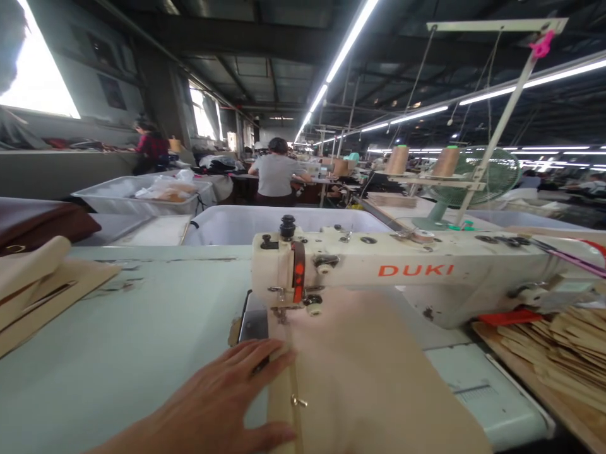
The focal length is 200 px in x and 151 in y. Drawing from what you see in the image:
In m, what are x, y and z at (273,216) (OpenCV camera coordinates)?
(-0.184, -0.097, 1.299)

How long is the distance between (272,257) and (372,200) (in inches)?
51.85

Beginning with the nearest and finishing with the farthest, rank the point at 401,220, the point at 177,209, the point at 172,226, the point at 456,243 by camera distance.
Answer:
the point at 456,243 → the point at 172,226 → the point at 401,220 → the point at 177,209

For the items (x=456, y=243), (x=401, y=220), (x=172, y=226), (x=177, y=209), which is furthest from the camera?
(x=177, y=209)

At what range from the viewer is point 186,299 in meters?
0.388

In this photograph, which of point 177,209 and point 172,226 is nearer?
point 172,226

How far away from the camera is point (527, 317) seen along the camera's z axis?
0.299 meters

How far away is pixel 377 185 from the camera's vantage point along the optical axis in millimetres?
1468

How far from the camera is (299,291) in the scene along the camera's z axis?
0.199 m

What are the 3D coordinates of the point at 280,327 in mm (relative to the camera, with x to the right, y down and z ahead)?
(-36, 221, 330)

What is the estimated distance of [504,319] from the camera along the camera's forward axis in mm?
292

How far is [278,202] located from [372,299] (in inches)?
67.84

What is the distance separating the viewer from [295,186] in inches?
89.83

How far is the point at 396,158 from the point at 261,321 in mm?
641

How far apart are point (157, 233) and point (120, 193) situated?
130.0 cm

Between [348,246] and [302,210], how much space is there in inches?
44.65

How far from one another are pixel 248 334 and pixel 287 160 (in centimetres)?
177.6

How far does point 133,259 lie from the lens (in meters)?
0.517

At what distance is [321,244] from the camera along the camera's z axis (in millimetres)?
236

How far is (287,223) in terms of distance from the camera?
244 mm

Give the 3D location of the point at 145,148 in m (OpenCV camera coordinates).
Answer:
(-2.472, -1.653, 3.297)

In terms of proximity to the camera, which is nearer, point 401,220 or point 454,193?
point 454,193
